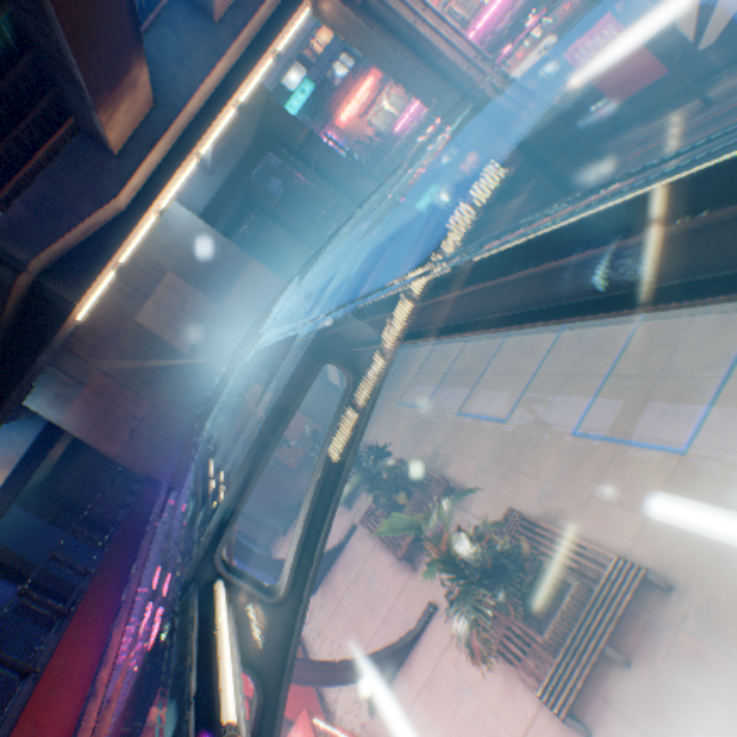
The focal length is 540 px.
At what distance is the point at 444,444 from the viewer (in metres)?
18.3

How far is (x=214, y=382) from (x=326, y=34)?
4172 centimetres

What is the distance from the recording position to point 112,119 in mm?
14714

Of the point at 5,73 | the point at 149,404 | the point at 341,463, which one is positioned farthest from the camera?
the point at 149,404

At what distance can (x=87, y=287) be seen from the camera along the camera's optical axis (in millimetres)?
17376

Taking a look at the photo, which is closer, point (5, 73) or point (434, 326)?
point (434, 326)

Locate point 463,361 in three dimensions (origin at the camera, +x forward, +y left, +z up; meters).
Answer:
(21.23, -3.57, 0.25)

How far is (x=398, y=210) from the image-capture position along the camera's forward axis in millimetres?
5474

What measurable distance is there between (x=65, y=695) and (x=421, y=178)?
980 cm

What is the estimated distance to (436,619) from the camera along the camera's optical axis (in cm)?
1309

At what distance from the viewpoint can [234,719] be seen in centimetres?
294

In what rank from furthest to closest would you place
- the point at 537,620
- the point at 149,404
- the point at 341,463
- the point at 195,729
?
the point at 149,404, the point at 537,620, the point at 341,463, the point at 195,729

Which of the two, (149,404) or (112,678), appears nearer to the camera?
(112,678)

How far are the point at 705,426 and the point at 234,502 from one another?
898 centimetres

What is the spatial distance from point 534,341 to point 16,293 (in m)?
16.1

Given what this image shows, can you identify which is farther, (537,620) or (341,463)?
(537,620)

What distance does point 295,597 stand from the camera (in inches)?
206

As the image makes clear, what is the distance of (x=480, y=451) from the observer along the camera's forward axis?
16.1 m

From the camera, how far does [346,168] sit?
33602mm

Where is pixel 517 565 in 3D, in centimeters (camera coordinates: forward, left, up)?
(920, -244, -327)

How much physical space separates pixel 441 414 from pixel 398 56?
533 inches

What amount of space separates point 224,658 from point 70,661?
8.27 m

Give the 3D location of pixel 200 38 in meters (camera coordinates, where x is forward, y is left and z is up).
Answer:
(17.12, 5.42, 10.59)
